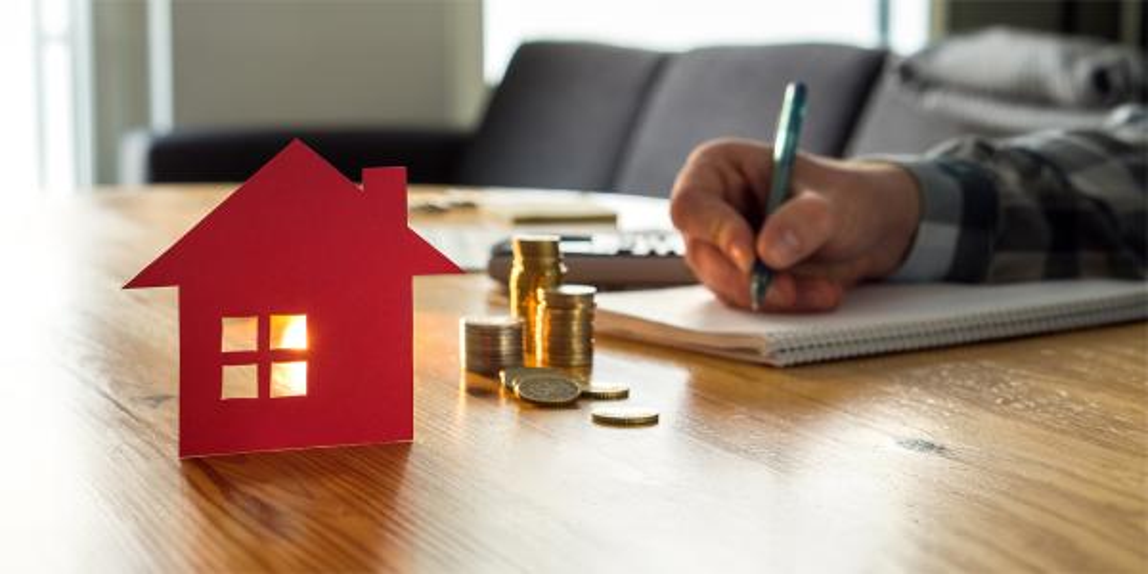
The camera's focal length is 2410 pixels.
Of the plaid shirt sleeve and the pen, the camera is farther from the plaid shirt sleeve.
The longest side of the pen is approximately 0.4 ft.
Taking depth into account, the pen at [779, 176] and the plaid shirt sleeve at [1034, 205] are 0.9 ft apart.
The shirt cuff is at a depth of 4.7 ft.
